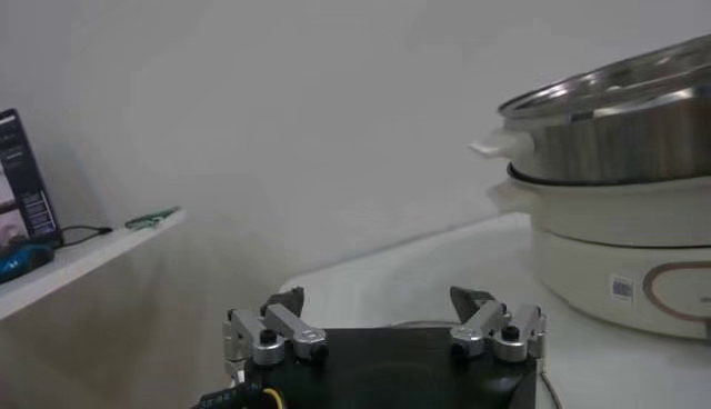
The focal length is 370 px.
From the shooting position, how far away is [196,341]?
32.36 inches

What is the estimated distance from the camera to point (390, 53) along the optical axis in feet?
2.106

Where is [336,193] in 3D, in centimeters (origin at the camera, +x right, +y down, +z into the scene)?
(-4.5, -2.7, 71.5)

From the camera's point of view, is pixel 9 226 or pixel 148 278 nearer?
pixel 9 226

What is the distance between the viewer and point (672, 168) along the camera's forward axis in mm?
258

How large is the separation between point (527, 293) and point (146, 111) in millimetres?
728

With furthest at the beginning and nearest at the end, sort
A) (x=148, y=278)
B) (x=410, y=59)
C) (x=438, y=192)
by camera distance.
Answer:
(x=148, y=278) > (x=438, y=192) > (x=410, y=59)

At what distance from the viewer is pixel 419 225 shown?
0.720 metres

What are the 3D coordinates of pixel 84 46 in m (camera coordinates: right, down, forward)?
(-0.513, -0.302, 0.676)

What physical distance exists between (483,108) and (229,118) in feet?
1.550

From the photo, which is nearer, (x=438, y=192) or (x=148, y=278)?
(x=438, y=192)

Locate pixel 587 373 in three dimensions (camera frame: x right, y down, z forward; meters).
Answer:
(0.193, 0.140, 0.305)

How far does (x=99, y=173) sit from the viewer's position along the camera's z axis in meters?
0.739

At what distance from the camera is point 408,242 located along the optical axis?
0.721m

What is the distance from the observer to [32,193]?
2.124ft

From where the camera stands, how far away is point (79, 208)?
761 millimetres

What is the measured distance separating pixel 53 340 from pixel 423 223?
897 mm

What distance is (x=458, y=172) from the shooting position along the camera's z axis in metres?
0.689

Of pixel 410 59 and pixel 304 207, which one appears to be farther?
pixel 304 207

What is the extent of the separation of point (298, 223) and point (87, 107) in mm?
470

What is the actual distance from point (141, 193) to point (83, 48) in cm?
28.7

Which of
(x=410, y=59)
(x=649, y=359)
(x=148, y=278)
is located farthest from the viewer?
(x=148, y=278)
